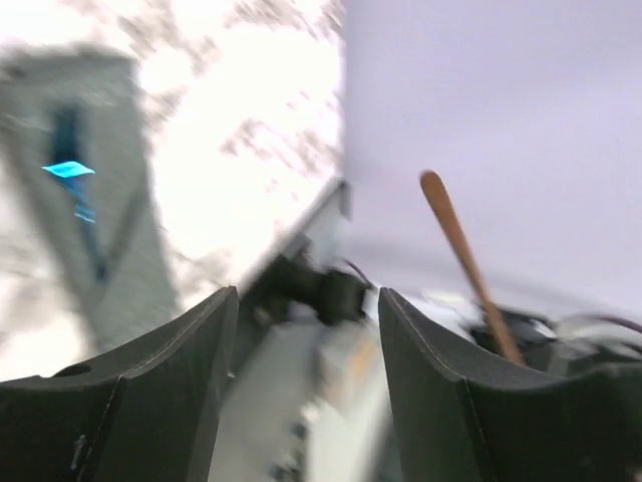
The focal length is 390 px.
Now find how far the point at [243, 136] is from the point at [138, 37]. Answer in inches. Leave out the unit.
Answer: 6.6
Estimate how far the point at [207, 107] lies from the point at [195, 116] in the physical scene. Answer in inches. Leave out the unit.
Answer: 0.8
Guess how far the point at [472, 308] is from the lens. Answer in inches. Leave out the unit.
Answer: 25.4
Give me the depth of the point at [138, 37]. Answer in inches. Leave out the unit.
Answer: 11.5
